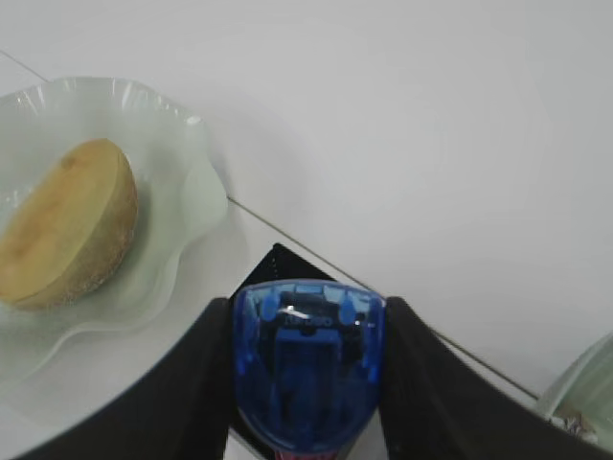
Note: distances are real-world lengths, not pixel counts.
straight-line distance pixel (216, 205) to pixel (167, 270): 0.058 metres
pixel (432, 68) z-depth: 0.443 metres
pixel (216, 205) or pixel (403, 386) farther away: Pixel (216, 205)
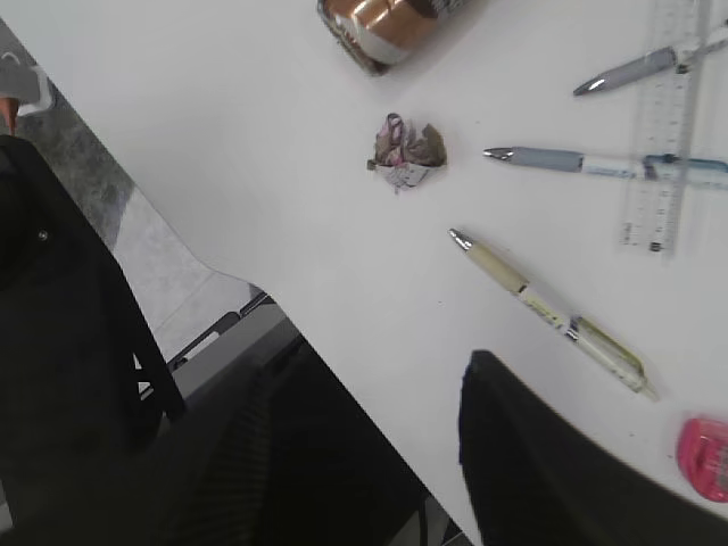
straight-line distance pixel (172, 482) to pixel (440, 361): 0.290 metres
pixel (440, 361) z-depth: 0.351 metres
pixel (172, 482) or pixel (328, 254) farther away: Pixel (328, 254)
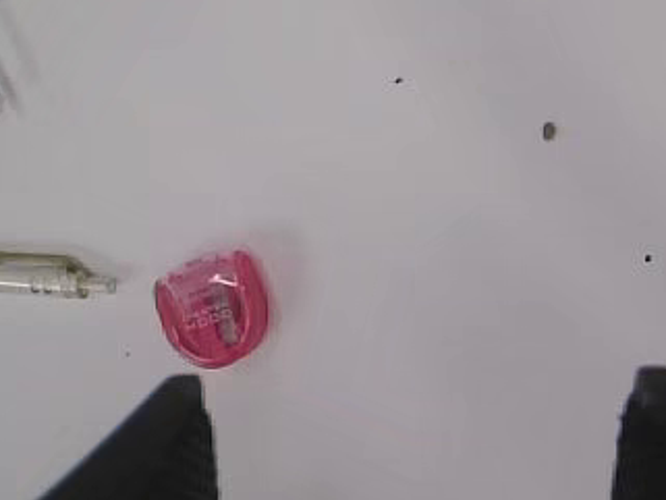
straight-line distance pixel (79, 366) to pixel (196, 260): 0.062 metres
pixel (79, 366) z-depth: 0.407 metres
